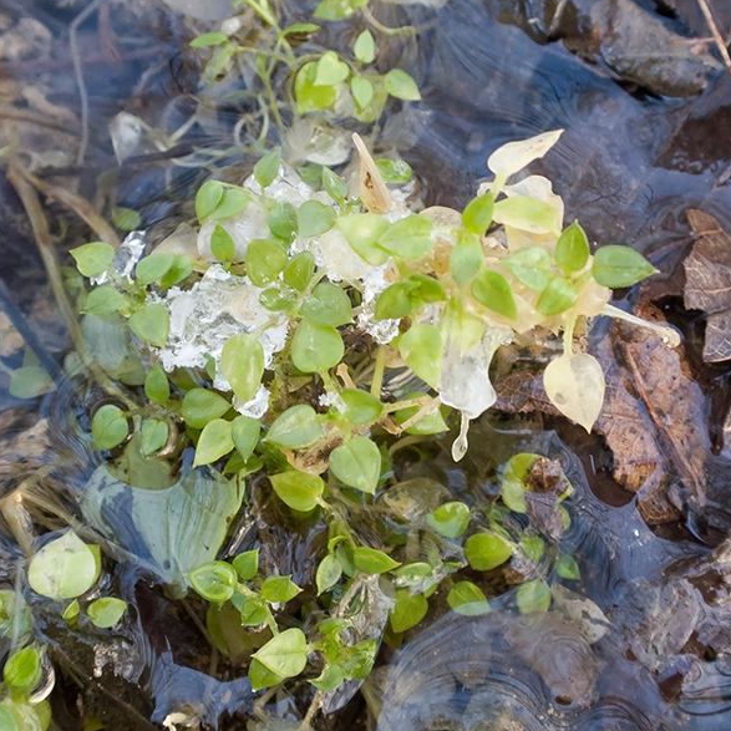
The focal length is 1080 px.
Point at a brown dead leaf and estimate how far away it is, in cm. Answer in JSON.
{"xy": [640, 419], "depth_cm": 20.1}
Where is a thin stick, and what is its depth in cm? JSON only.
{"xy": [712, 28], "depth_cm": 23.3}
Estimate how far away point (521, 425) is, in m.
0.20
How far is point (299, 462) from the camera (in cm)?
18.4
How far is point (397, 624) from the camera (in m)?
0.19
